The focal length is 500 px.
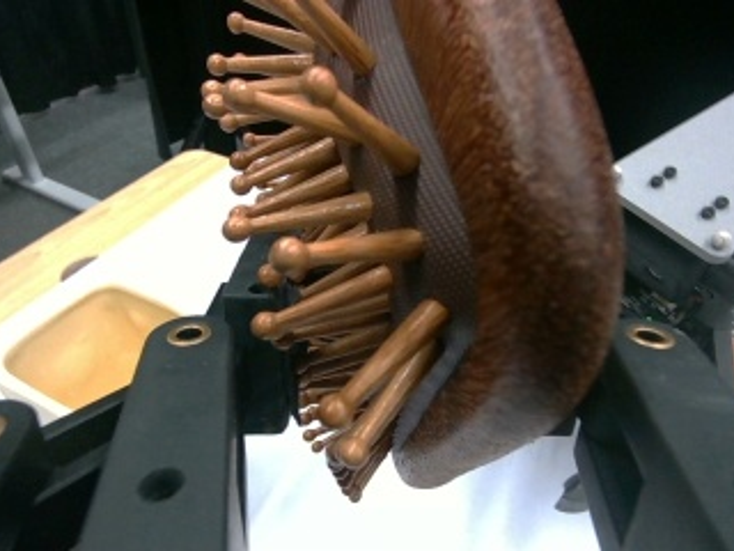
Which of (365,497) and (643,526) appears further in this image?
(365,497)

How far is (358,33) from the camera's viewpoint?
0.080 m

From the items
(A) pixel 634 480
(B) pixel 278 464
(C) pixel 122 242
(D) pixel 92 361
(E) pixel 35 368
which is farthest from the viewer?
(C) pixel 122 242

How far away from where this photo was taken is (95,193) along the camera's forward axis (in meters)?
1.568

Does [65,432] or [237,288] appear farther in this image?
[237,288]

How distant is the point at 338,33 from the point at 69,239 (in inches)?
20.33

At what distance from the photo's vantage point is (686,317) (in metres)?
0.217

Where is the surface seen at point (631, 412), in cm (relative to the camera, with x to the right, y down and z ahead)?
(3.5, 1.8, 6.7)

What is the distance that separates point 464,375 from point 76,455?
0.055m

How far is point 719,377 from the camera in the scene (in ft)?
0.226

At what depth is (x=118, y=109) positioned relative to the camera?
2.043 m

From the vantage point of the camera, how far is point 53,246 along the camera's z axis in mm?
488

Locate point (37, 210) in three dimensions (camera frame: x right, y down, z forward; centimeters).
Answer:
(-104.3, -20.8, 153.2)

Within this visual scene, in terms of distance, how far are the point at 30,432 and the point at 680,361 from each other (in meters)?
0.087

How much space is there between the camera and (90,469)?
65 mm

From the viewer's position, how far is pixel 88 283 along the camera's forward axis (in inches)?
17.04
